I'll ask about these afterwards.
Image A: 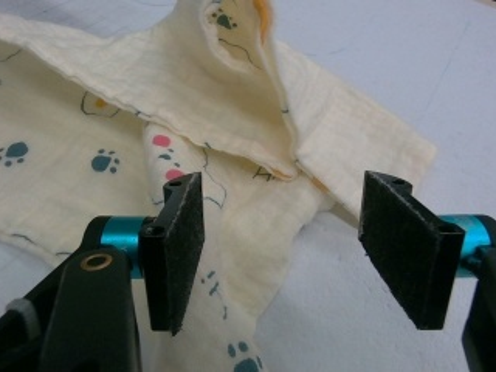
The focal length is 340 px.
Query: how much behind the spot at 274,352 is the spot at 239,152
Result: ~33 mm.
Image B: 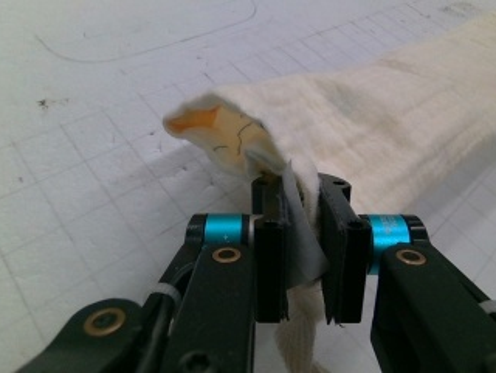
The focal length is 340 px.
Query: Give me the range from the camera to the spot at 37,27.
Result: ~194 mm.
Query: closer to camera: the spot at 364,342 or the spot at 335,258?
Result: The spot at 335,258.
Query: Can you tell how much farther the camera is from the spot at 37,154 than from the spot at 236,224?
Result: ~62 mm.
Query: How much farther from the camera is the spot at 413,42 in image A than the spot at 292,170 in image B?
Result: 171 mm.
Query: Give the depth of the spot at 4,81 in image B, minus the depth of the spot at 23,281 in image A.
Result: 30 mm.
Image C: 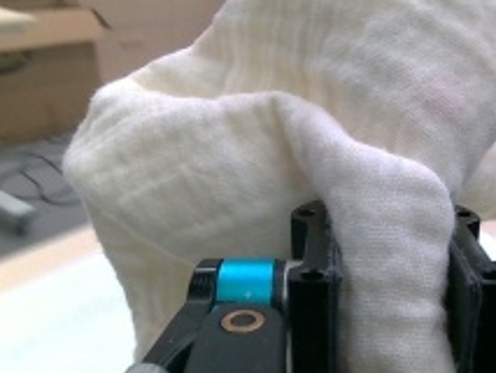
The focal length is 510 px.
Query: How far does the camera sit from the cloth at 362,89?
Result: ~103 mm.
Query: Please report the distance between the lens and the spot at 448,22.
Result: ~100 mm.
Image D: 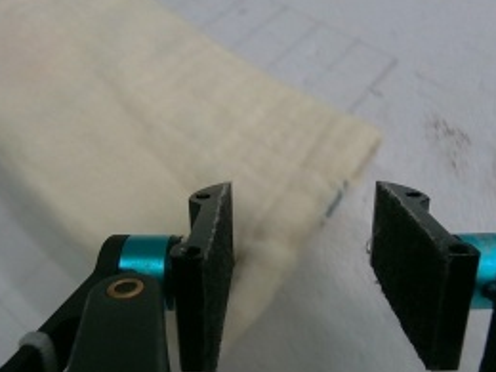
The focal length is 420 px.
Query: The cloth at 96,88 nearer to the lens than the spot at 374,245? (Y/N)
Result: N.
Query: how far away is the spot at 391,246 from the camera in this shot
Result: ~88 mm.
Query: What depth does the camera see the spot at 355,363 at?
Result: ~108 mm.
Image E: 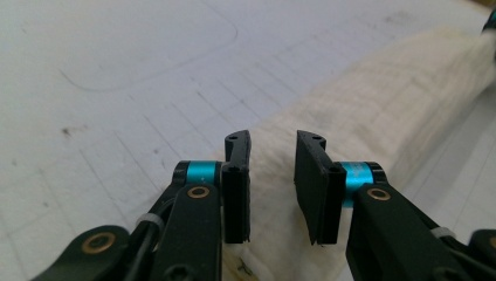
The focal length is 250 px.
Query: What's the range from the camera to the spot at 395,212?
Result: ~62 mm.
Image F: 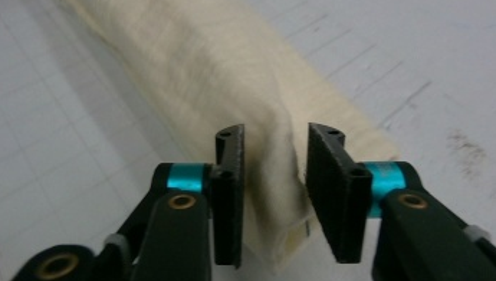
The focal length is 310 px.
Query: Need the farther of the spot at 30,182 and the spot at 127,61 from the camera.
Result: The spot at 127,61.
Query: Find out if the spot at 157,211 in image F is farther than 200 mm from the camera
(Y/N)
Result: N.
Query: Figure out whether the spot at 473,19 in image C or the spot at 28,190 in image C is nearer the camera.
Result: The spot at 473,19 in image C.
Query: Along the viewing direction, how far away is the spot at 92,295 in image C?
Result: ~409 mm.
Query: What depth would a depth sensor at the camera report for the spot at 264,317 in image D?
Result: ~115 mm.
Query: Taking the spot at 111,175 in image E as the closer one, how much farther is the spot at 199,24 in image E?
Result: ~99 mm.
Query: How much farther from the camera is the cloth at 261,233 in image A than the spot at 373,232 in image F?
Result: 30 mm.
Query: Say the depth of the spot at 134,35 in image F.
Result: ~172 mm.
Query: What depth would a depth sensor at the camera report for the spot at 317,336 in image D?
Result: ~112 mm.
